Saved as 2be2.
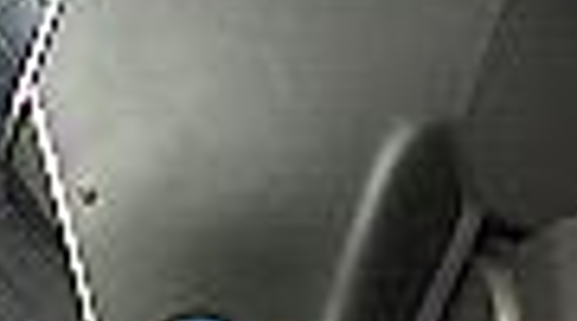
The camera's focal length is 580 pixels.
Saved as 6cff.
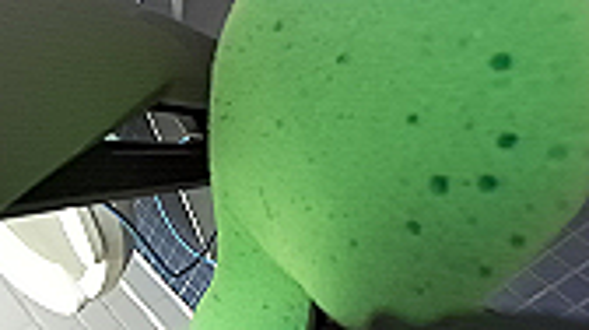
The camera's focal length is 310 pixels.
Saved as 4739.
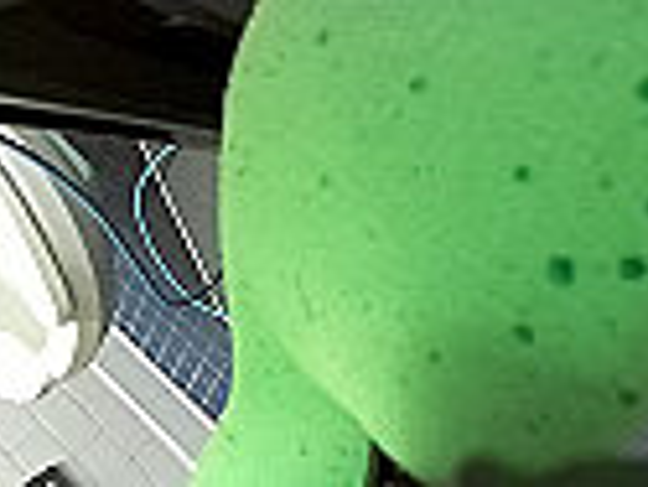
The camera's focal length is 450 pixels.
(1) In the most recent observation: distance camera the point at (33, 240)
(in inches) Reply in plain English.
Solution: From the look of it, the point at (33, 240) is 19.4 inches from the camera.
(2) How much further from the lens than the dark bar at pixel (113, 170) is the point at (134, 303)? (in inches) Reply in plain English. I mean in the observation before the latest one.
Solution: Taking the dark bar at pixel (113, 170) as the reference, the point at (134, 303) is farther away by 35.0 inches.
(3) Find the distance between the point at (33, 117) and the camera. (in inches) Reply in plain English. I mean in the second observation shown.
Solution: The camera depth at the point at (33, 117) is 3.3 inches.
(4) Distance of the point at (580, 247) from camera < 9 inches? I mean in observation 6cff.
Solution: no
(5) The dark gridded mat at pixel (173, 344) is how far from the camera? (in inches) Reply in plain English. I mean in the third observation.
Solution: From the lens, the dark gridded mat at pixel (173, 344) is about 40.7 inches away.
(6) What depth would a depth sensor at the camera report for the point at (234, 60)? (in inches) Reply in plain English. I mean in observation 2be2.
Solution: The point at (234, 60) is at a depth of 12.2 inches.
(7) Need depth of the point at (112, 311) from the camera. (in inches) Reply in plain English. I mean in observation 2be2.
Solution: Seen from the camera, the point at (112, 311) lies at a depth of 11.2 inches.
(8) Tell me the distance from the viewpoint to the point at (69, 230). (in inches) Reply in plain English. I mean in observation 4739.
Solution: The point at (69, 230) sits 19.9 inches from the camera.
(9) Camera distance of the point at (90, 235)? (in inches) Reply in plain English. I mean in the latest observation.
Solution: Seen from the camera, the point at (90, 235) lies at a depth of 20.8 inches.
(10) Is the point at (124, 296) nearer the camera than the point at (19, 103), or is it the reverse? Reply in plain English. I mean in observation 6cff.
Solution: Of the two, the point at (124, 296) and the point at (19, 103), the one nearest the camera is the point at (19, 103).
